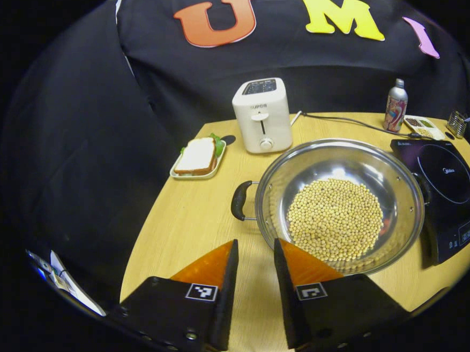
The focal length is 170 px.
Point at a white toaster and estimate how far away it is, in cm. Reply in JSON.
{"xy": [261, 104], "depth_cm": 33.7}
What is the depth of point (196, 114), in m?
0.659
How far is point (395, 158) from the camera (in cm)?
23.5
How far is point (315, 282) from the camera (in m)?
0.069
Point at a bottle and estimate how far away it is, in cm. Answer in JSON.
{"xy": [396, 102], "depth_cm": 32.7}
